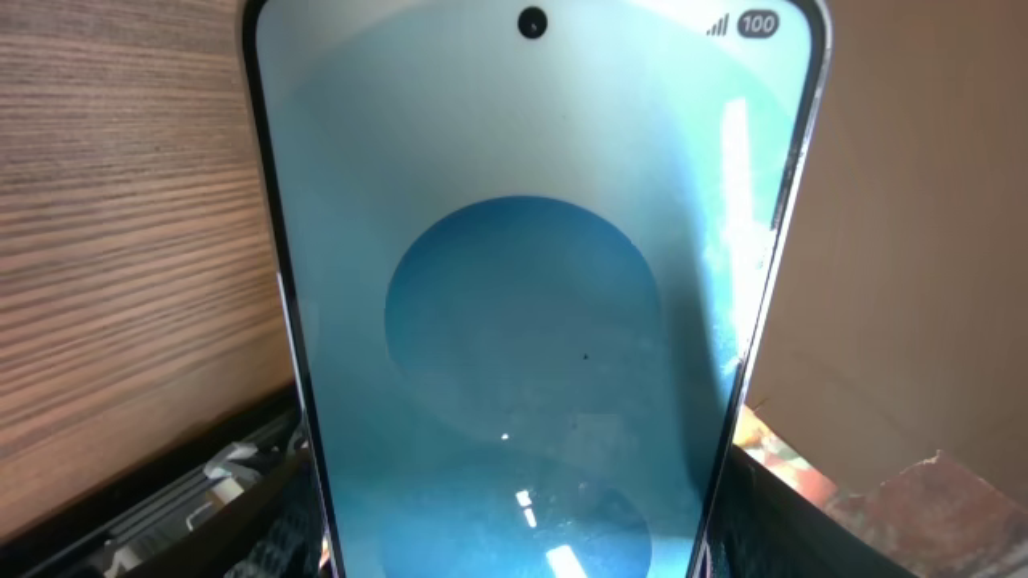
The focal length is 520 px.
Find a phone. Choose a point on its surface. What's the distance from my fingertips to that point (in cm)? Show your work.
Where the fingertips would meet: at (509, 474), depth ≈ 9.5 cm
Phone: at (534, 153), depth ≈ 7.1 cm
Ahead = object depth - fingertip depth = 7.1 - 9.5 = -2.4 cm
Right of the fingertips ≈ 0.4 cm
Down from the fingertips ≈ -5.2 cm
Distance = √(ahead² + right² + down²) = √((-2.4)² + 0.4² + (-5.2)²) = 5.7 cm
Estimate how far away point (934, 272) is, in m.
0.69
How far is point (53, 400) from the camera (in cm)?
21.0
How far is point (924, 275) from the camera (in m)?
0.70
